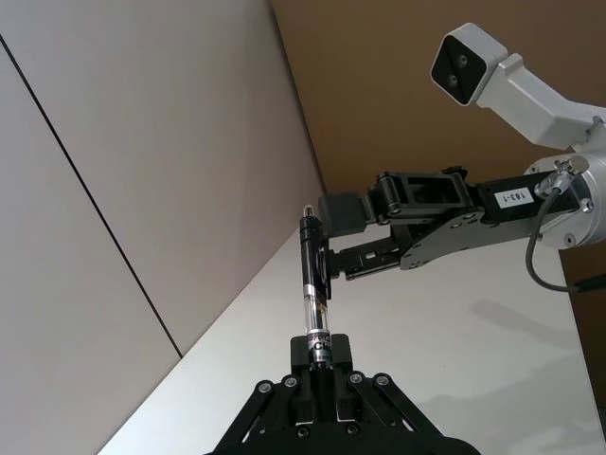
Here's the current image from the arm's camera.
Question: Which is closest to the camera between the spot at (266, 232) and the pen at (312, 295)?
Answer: pen at (312, 295)

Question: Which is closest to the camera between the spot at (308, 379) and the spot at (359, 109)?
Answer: spot at (308, 379)

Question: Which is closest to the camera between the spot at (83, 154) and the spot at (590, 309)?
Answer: spot at (83, 154)

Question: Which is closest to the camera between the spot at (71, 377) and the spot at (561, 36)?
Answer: spot at (71, 377)

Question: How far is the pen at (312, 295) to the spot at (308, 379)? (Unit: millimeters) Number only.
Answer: 39

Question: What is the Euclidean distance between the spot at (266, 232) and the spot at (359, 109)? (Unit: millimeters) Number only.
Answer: 326

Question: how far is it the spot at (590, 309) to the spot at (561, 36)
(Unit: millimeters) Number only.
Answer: 531

